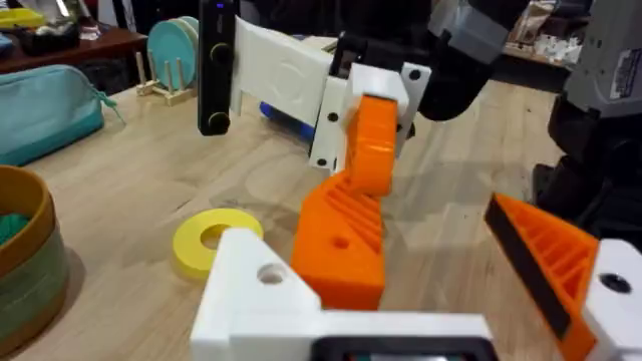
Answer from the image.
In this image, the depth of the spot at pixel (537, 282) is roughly 15 centimetres.
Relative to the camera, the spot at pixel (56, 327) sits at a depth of 30 centimetres.
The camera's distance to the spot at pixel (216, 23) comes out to 29 centimetres.
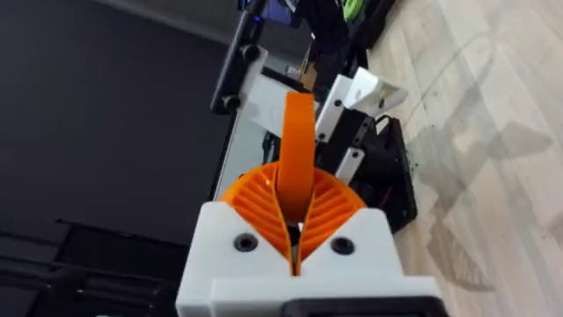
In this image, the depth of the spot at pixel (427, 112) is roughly 49 centimetres.
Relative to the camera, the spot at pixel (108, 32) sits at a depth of 284 centimetres.
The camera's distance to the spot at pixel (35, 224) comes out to 187 centimetres.
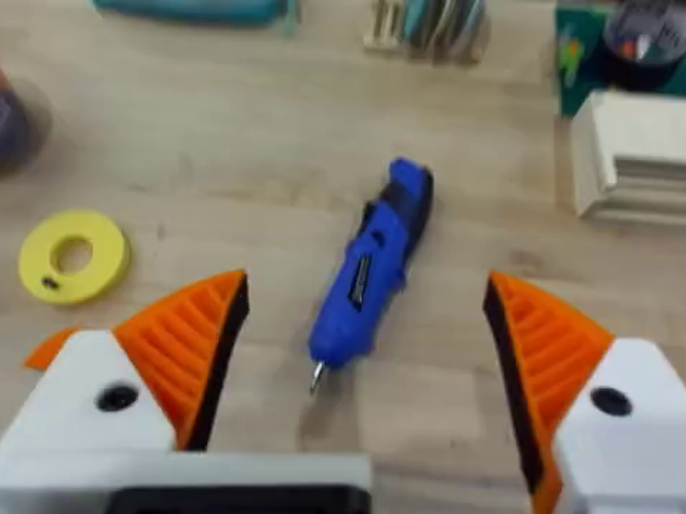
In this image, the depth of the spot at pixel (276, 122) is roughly 55 centimetres.
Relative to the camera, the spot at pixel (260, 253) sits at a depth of 48 centimetres.
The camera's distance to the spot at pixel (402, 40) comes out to 58 centimetres.
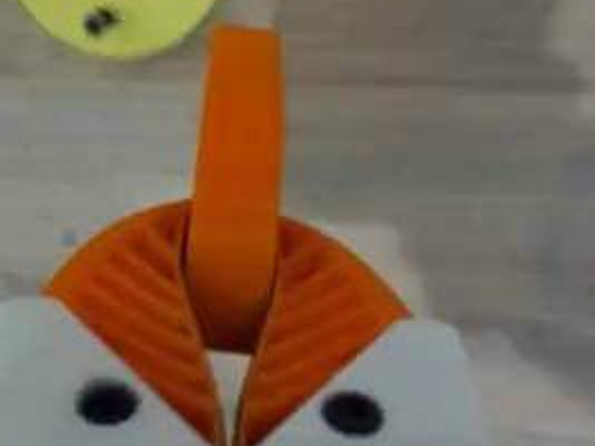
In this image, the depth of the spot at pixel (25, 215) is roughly 36 centimetres.
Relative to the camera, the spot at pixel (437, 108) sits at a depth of 32 centimetres.
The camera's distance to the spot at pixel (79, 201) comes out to 35 centimetres.
